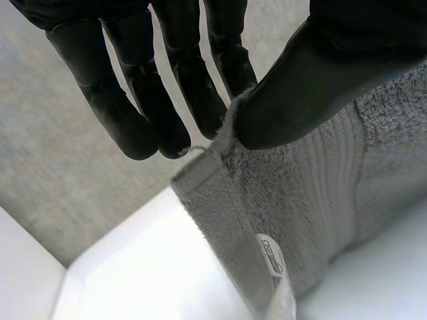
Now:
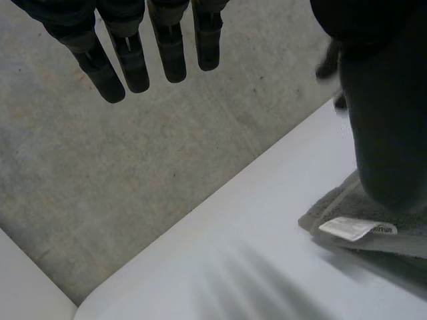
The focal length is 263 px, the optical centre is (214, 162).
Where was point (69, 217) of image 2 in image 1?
[56, 188]
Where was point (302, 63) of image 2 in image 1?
[273, 53]
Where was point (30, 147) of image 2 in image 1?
[17, 122]
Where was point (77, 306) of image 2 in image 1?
[66, 268]
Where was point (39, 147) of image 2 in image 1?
[27, 123]
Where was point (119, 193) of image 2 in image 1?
[104, 167]
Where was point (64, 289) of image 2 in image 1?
[53, 253]
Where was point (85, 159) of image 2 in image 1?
[71, 135]
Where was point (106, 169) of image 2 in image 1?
[91, 145]
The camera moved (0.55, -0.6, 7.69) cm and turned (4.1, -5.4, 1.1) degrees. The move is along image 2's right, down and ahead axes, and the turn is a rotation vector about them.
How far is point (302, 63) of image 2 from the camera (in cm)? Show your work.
Same point in image 1: (273, 53)
Lens distortion: small
Corrected for the turn = (273, 53) rotated by (-4.1, 5.4, -1.1) degrees = (296, 71)
Parallax in y = 71 - 63 = 8 px, too small to triangulate
Depth ≈ 73.9 cm
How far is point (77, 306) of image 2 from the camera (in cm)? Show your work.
Same point in image 1: (66, 268)
Lens distortion: small
Corrected for the turn = (66, 268) rotated by (-4.1, 5.4, -1.1) degrees = (95, 288)
Parallax in x = 95 - 77 = 18 px
Pixels from centre = 95 - 214 = -119 px
Depth = (focal length * move right - pixels from centre * move ahead) / parallax = (263 * 0.55 - (-119) * 7.69) / 18 = (144.65 - (-915.11)) / 18 = 1059.76 / 18 = 58.9 cm
